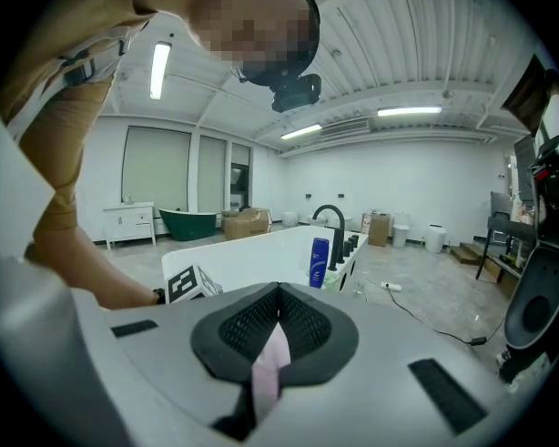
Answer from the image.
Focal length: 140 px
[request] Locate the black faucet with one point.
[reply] [341, 237]
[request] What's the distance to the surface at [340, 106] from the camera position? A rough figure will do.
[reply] 1.9 m
